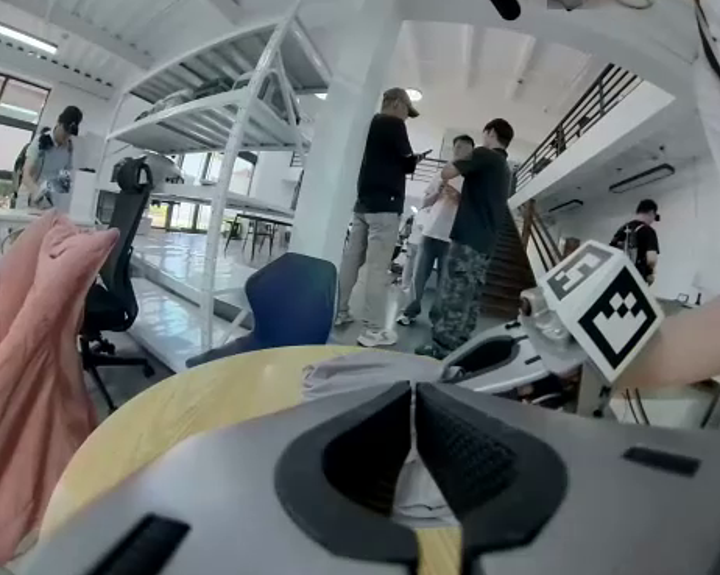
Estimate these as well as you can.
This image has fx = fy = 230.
Q: How far would I have to move to get from the surface at (546, 398) to the surface at (515, 351) in a straight line?
A: Around 4.4 cm.
Q: How far would I have to move to get from the surface at (496, 134) to the surface at (276, 67) in a straight line?
A: Around 125.0 cm.
Q: How far would I have to move to get from the surface at (527, 123) to the surface at (490, 388) in a straight line?
A: Around 852.6 cm.
Q: Can you tell me which is farther away, the surface at (225, 390) or the surface at (515, 351)?
A: The surface at (225, 390).
Q: The surface at (527, 123) is it farther from camera than the surface at (276, 67)? True or false?
A: True.
Q: Which one's nearer, the surface at (496, 134) or the surface at (546, 398)?
A: The surface at (546, 398).
